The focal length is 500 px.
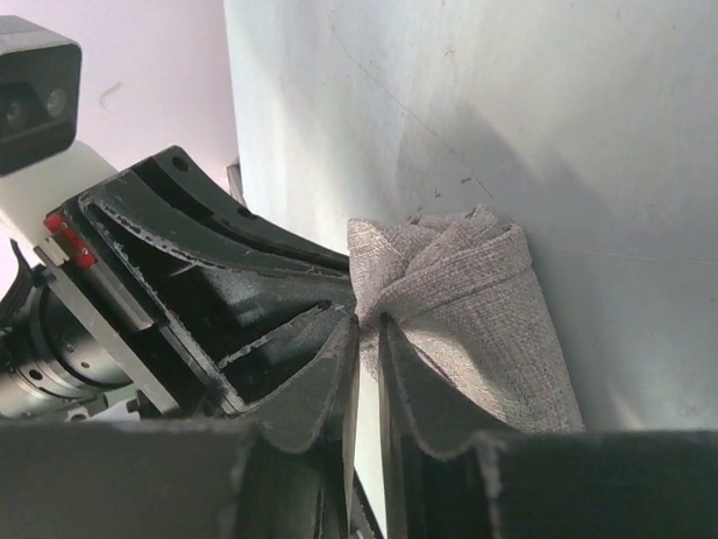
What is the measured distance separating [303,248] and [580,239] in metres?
0.111

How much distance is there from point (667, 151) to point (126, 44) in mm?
543

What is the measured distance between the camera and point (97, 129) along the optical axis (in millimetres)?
555

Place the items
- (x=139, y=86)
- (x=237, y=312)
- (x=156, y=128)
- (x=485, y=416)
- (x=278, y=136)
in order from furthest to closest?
(x=156, y=128), (x=139, y=86), (x=278, y=136), (x=237, y=312), (x=485, y=416)

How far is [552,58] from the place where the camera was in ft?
0.357

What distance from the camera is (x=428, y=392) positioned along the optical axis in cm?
8.8

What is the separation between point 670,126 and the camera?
8.7cm

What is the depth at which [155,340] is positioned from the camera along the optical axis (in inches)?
7.12

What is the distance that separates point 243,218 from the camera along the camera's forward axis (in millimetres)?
204

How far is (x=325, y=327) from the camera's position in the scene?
7.29 inches

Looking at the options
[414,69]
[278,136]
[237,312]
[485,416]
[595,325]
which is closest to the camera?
[485,416]

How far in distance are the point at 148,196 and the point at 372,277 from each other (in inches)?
3.54

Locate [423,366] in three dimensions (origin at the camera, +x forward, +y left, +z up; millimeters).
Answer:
(103, -13, -20)

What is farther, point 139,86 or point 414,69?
point 139,86

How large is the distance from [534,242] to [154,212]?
126 millimetres

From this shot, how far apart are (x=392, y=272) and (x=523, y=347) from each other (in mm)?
40

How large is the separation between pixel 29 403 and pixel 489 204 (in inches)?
8.07

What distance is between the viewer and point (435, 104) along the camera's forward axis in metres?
0.158

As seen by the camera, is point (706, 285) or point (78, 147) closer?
point (706, 285)

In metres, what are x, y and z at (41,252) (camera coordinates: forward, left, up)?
(0.165, 0.104, 0.006)

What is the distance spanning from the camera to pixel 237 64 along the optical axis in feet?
1.435

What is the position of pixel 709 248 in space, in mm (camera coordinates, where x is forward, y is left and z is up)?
(86, -62, 4)

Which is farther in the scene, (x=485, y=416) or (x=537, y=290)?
(x=537, y=290)
